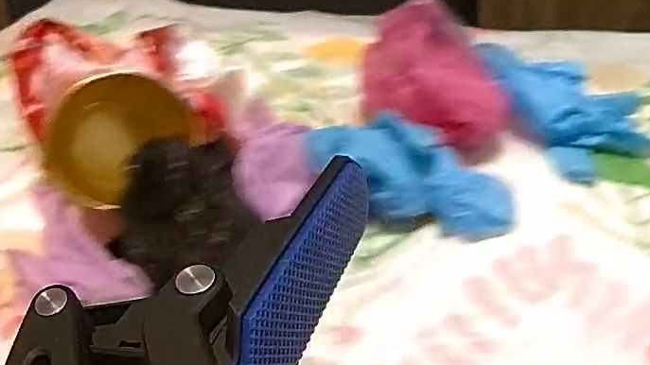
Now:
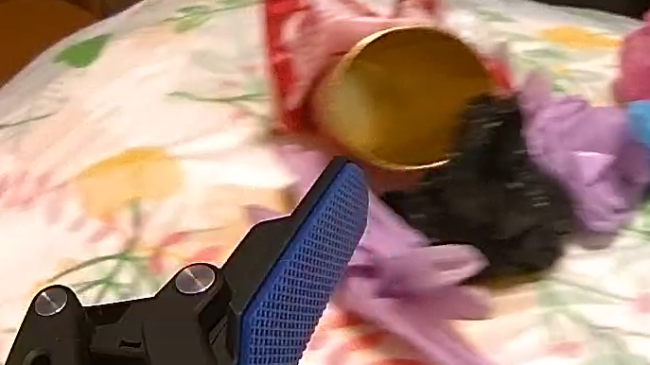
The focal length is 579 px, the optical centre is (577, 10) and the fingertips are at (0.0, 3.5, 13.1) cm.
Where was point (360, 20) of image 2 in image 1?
[81, 68]
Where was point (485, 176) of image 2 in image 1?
[142, 219]
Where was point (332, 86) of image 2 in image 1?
[66, 133]
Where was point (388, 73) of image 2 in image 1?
[106, 118]
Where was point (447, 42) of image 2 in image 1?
[147, 84]
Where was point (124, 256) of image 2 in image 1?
out of view
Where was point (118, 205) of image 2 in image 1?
out of view
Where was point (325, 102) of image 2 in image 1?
[67, 148]
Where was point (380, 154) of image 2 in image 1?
[97, 195]
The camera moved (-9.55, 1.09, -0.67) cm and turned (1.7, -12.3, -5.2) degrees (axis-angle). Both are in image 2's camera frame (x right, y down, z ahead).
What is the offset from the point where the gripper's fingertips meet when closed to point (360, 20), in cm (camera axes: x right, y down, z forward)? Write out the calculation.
In image 1: (81, 68)
Lens distortion: too large to triangulate
Estimated depth: about 24.7 cm
Right of the camera: about -9.8 cm
Down from the camera: about 0.5 cm
From the fingertips = (right, down, depth) - fingertips = (-9.8, 0.5, 24.7) - (0.0, 3.5, 13.1) = (-9.8, -3.0, 11.6) cm
Between the fingers? no
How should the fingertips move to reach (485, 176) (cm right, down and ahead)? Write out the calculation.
In image 1: (142, 219)
Lens distortion: too large to triangulate
Estimated depth: about 19.6 cm
Right of the camera: about -3.2 cm
Down from the camera: about 5.9 cm
From the fingertips = (right, down, depth) - fingertips = (-3.2, 5.9, 19.6) - (0.0, 3.5, 13.1) = (-3.2, 2.4, 6.5) cm
Between the fingers? no
